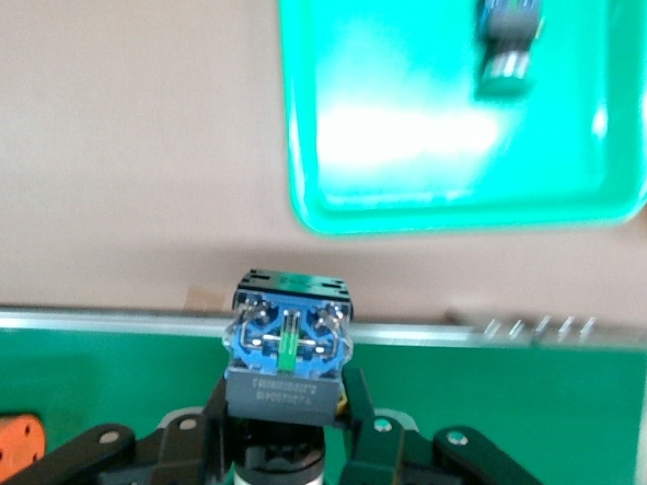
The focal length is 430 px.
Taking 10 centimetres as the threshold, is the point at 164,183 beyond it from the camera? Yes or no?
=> yes
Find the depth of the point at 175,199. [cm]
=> roughly 31.9 centimetres
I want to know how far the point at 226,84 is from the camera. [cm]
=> roughly 30.8 centimetres
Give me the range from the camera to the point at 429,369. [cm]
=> roughly 25.6 centimetres
